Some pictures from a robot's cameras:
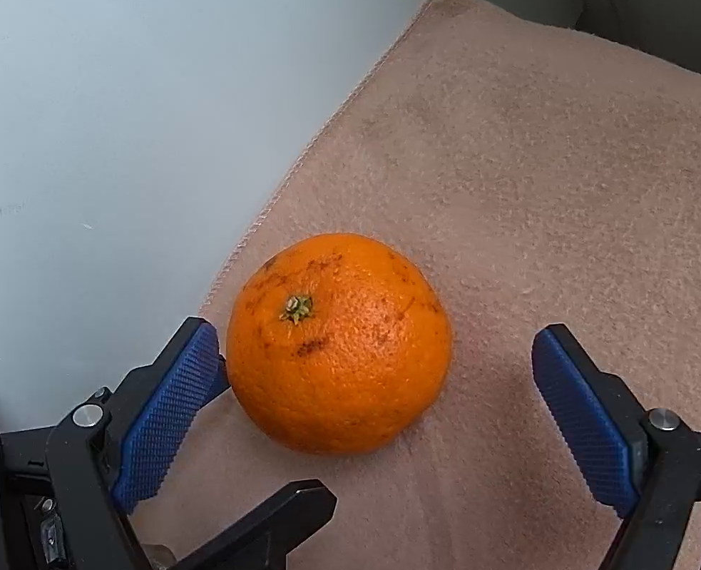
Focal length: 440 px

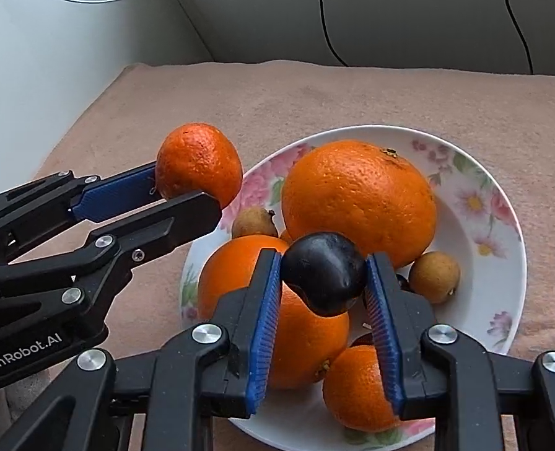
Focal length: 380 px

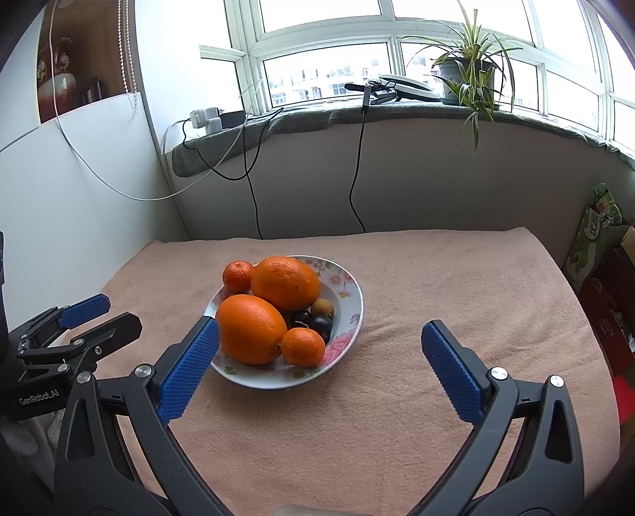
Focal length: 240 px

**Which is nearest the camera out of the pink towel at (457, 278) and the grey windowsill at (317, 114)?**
Looks like the pink towel.

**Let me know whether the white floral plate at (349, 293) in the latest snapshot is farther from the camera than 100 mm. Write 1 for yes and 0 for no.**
1

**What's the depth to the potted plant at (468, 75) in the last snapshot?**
Its depth is about 274 mm.

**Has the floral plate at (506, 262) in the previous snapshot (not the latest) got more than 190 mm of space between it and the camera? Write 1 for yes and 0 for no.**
0

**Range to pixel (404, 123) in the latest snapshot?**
Its depth is about 391 mm.

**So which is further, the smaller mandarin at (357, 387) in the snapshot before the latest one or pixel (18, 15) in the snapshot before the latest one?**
Pixel (18, 15) in the snapshot before the latest one is more distant.

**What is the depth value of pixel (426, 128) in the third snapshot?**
It's about 388 mm away.

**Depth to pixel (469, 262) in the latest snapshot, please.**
The depth is 288 mm.

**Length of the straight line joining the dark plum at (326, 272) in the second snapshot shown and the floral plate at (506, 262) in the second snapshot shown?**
roughly 90 mm

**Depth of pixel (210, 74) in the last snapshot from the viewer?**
Pixel (210, 74) in the last snapshot sits about 739 mm away.

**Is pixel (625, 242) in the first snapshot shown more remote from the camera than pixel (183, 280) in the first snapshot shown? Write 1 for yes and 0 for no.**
0

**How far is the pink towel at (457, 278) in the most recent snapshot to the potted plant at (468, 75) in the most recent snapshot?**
I get 339 mm.

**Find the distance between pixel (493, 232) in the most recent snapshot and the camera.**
It's roughly 332 mm from the lens.

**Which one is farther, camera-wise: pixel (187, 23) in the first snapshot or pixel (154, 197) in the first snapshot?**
Pixel (154, 197) in the first snapshot lies farther out.

